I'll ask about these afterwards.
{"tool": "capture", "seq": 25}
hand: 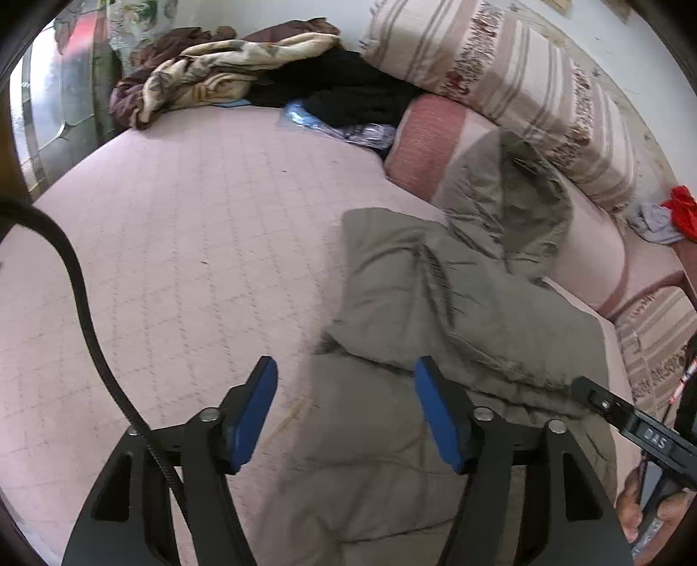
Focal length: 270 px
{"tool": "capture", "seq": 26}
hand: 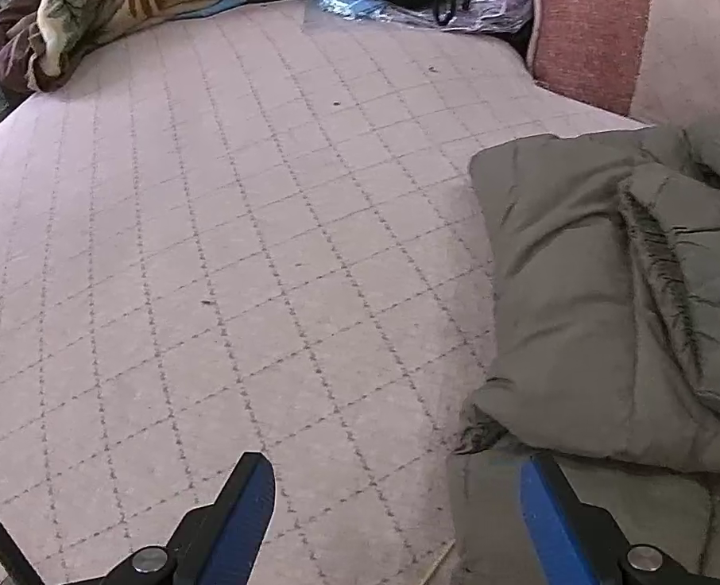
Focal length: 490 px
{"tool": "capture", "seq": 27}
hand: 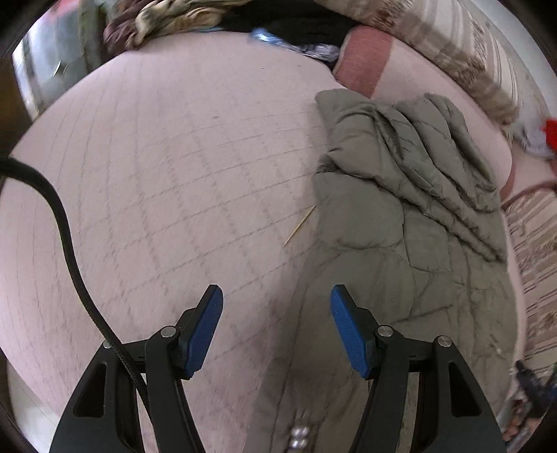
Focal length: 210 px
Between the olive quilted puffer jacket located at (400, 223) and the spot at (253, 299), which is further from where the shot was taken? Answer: the olive quilted puffer jacket located at (400, 223)
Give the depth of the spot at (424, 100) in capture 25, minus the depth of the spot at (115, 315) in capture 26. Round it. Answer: 0.20 m
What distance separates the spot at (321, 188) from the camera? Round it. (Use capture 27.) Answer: 0.20 m
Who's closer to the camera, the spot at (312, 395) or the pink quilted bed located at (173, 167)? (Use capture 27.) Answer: the spot at (312, 395)
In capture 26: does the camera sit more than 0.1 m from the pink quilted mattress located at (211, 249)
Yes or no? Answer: yes
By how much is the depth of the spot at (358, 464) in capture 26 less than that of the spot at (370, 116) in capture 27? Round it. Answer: 0.04 m
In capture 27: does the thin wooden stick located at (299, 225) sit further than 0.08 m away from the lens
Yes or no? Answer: yes
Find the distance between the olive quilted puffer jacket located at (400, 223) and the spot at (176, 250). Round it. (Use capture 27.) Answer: 0.20 m
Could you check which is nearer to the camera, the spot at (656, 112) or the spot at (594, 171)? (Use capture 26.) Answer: the spot at (594, 171)
